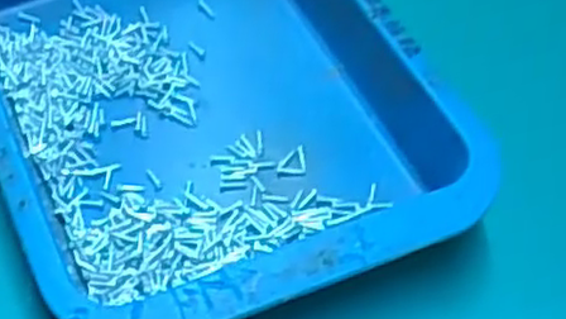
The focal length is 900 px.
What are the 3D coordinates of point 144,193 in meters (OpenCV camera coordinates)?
(-0.038, 0.009, 0.246)

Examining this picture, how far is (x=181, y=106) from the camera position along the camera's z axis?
10.50 inches

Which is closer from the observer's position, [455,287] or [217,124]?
[455,287]

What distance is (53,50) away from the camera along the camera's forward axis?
0.899 feet

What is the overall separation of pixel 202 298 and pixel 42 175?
0.223ft

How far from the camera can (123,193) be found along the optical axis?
0.246 meters

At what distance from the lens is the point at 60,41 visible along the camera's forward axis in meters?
0.277

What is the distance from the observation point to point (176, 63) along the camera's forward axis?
0.274 m

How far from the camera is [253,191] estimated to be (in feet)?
0.820

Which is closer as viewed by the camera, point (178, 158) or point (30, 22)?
point (178, 158)

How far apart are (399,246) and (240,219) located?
46 mm

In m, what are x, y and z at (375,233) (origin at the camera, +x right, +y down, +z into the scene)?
(0.022, 0.018, 0.222)

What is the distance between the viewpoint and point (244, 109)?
26.6 centimetres

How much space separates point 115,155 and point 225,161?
3.2 centimetres

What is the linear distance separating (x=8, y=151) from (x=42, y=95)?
1.38 inches

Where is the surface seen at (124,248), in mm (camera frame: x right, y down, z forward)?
(-42, 23, 232)

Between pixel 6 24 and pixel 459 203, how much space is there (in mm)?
153

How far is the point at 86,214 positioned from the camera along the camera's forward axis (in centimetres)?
24.2

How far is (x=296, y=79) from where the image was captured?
27.5 centimetres

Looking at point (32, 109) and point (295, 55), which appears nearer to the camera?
point (32, 109)
